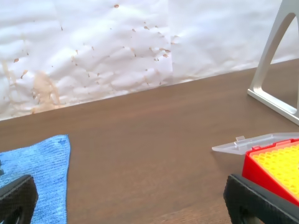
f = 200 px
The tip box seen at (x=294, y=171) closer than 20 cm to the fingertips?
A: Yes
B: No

B: No

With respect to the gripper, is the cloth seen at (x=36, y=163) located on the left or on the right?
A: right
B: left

B: left

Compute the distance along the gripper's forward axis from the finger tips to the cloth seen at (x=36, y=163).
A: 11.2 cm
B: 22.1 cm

B: 22.1 cm

